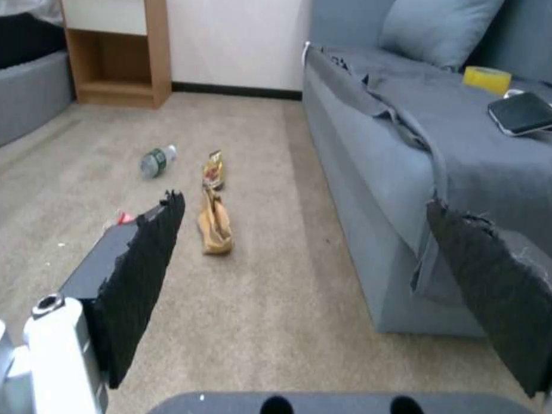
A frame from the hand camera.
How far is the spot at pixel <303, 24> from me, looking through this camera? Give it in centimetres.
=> 174.0 centimetres
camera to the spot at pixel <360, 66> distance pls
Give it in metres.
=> 0.918 metres
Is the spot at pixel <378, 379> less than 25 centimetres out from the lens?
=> no
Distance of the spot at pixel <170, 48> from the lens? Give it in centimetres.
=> 174.9 centimetres
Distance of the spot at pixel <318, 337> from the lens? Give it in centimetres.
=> 59.0 centimetres
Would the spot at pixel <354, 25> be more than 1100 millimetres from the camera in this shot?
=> yes
